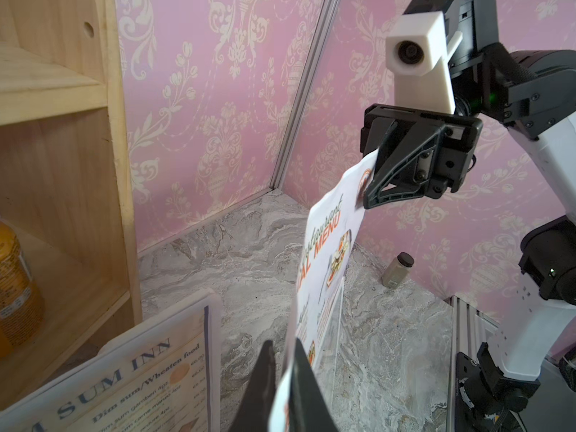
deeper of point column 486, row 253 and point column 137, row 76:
point column 486, row 253
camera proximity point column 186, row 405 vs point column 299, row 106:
point column 186, row 405
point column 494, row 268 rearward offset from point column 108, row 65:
0.57 meters
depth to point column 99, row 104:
0.16 meters
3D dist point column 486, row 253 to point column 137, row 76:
0.95 meters
